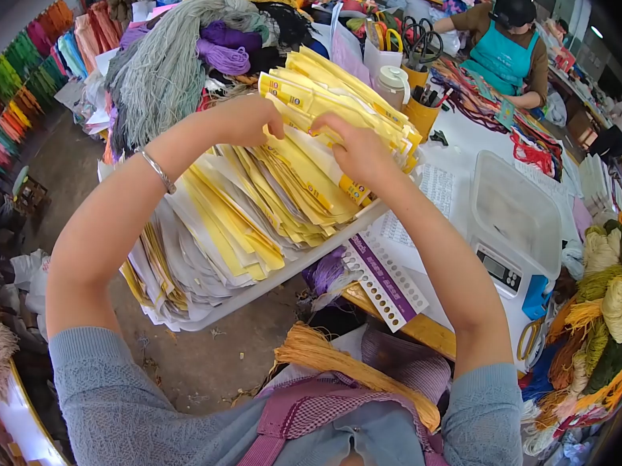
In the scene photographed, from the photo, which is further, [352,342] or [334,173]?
[352,342]

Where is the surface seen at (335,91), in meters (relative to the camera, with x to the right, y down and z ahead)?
(0.043, -0.223, 0.344)

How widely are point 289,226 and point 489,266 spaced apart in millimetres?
412

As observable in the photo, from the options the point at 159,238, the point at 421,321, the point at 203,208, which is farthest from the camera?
the point at 421,321

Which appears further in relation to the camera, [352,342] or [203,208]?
[352,342]

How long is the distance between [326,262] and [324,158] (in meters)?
0.18

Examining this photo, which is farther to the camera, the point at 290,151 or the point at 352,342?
the point at 352,342

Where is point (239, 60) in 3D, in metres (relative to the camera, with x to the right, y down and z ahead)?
(-0.131, -0.334, 0.376)

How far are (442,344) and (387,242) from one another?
22.5cm

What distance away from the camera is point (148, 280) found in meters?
0.24

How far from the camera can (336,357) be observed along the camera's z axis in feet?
1.63

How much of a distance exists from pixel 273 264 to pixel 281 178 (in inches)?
4.89

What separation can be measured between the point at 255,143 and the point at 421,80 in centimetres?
48.6

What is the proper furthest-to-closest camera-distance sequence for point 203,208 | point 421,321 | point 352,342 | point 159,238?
1. point 352,342
2. point 421,321
3. point 203,208
4. point 159,238

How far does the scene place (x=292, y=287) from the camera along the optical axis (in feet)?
3.39

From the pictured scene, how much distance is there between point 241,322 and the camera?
39.63 inches

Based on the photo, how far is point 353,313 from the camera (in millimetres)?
608

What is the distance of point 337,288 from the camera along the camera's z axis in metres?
0.42

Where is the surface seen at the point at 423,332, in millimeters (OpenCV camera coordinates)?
(206, 177, 388)

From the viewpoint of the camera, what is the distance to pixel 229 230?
1.055 ft

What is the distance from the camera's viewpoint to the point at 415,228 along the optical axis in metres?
0.28

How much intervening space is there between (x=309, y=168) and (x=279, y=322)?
779 millimetres

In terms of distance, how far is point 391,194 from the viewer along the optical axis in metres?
0.29
